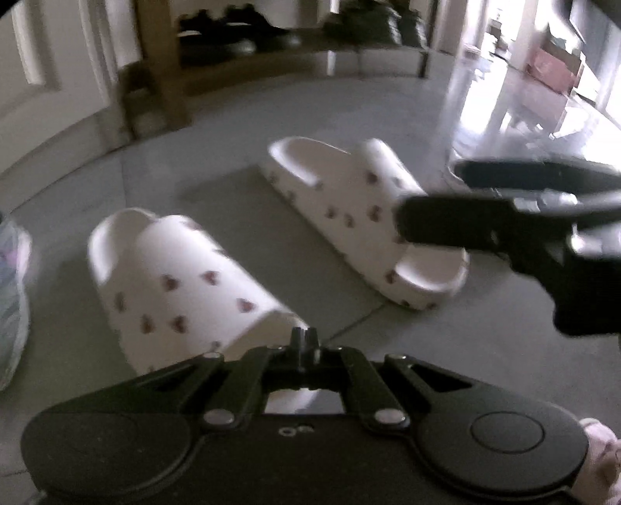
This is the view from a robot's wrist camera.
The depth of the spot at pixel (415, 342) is 0.229 meters.
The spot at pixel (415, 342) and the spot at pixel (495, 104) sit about 0.803 meters from each other.
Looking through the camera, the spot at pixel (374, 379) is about 0.075 meters away.
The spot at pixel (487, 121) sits 0.519 meters from the camera.
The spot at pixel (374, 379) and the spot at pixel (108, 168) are 0.487 meters apart.
